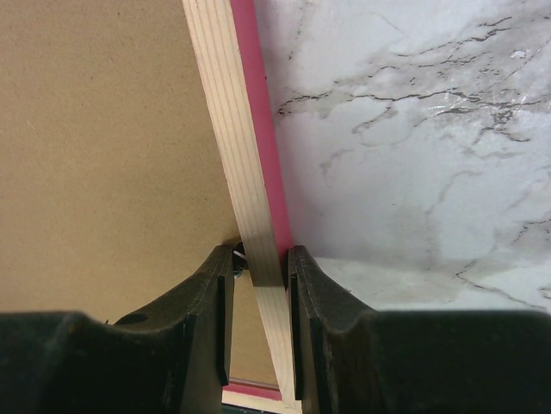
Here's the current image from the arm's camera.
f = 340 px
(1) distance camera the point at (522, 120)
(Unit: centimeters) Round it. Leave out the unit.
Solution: 10
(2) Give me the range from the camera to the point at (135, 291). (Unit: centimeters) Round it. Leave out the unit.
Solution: 19
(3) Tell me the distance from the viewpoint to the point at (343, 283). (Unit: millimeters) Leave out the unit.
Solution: 158
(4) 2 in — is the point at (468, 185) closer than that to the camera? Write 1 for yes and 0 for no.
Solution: 0
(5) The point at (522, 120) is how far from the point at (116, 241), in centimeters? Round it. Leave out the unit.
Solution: 18
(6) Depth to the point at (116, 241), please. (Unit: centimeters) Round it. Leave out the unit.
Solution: 18
